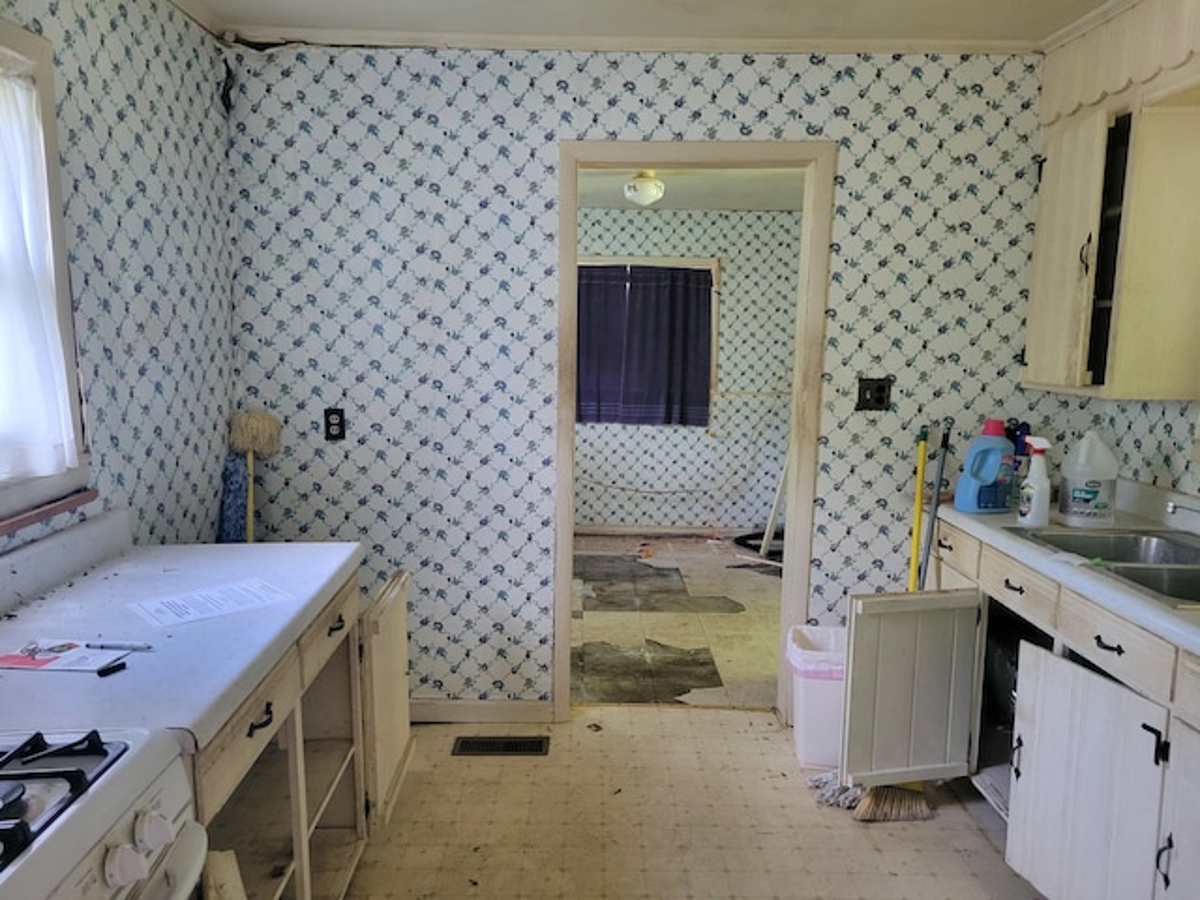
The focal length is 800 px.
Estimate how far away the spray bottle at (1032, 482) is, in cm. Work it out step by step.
Edges: (1040, 437), (1033, 527)
Actual span ~ 27.0 cm
Apparent span = sqrt((1040 - 1033)**2 + (527 - 437)**2) = 90 px
Depth = focal length * actual span / apparent span = 800 * 27.0 / 90 = 240.0 cm
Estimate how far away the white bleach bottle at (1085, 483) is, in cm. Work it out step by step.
Edges: (1093, 428), (1086, 526)
Actual span ~ 29.8 cm
Apparent span = sqrt((1093 - 1086)**2 + (526 - 428)**2) = 98 px
Depth = focal length * actual span / apparent span = 800 * 29.8 / 98 = 243.3 cm
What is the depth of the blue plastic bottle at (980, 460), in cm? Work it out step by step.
Edges: (993, 418), (980, 514)
Actual span ~ 30.8 cm
Apparent span = sqrt((993 - 980)**2 + (514 - 418)**2) = 97 px
Depth = focal length * actual span / apparent span = 800 * 30.8 / 97 = 254.0 cm
